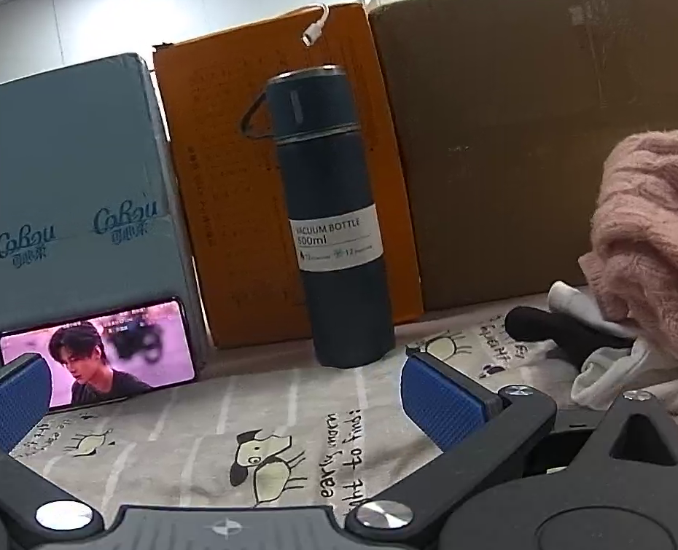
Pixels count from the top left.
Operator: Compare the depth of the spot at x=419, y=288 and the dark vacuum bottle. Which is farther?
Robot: the spot at x=419, y=288
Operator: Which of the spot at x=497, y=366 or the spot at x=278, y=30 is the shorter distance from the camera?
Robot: the spot at x=497, y=366
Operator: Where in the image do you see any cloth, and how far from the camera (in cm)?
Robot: x=242, y=443, 28 centimetres
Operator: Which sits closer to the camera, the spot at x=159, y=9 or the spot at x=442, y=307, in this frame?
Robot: the spot at x=442, y=307
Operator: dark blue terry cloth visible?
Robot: no
